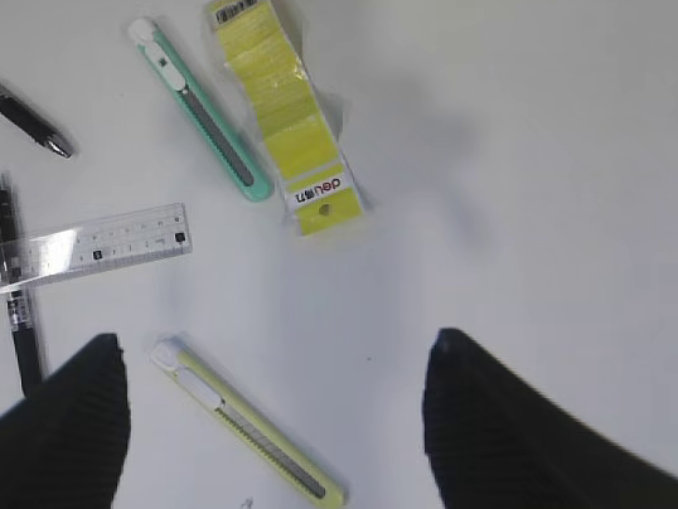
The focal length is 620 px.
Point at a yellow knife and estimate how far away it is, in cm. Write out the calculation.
Position in the image: (250, 425)
Edges: (157, 341), (343, 507)
Span in pixels = √((343 − 157)² + (507 − 341)²) = 249 px
Actual span ≈ 13.1 cm
Distance = focal length × actual span / span in pixels = 620 × 13.1 / 249 = 32.6 cm
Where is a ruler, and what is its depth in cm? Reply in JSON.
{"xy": [59, 251], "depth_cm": 36.8}
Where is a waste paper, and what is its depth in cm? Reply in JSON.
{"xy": [281, 111], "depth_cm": 33.9}
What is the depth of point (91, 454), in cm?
9.9
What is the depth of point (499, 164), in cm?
32.0
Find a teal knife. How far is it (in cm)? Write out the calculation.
Position in the image: (197, 111)
Edges: (137, 19), (265, 198)
Span in pixels = √((265 − 137)² + (198 − 19)²) = 220 px
Actual span ≈ 12.9 cm
Distance = focal length × actual span / span in pixels = 620 × 12.9 / 220 = 36.4 cm
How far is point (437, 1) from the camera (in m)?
0.332
